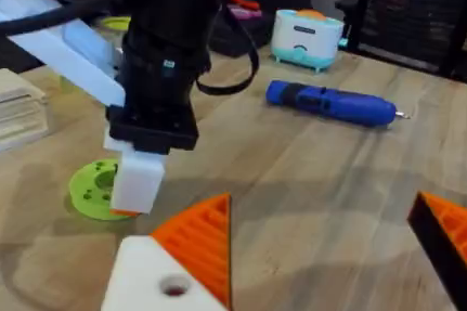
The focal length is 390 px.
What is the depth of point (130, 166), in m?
0.31
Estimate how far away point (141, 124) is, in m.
0.28
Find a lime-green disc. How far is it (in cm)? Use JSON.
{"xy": [92, 179], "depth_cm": 41.8}
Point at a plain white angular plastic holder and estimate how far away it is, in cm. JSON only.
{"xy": [70, 48], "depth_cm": 25.6}
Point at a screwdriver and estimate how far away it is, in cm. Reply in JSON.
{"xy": [364, 109], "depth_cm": 60.6}
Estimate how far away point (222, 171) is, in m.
0.49
